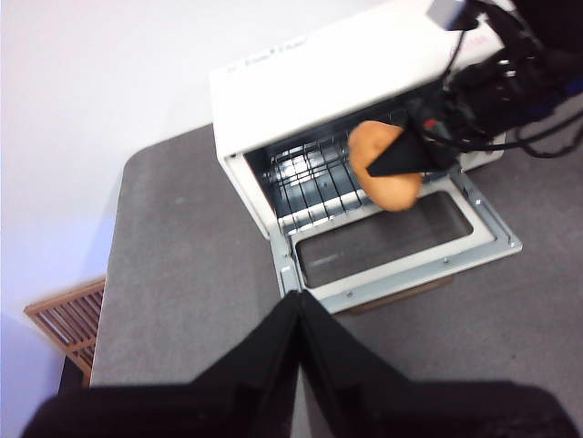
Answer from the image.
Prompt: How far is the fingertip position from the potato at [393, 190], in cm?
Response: It measures 37.7cm.

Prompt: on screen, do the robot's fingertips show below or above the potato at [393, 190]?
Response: In the photo, the robot's fingertips are below the potato at [393, 190].

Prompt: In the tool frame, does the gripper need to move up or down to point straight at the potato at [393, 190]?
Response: It's down.

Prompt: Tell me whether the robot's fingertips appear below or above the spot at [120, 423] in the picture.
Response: In the picture, the robot's fingertips are above the spot at [120, 423].

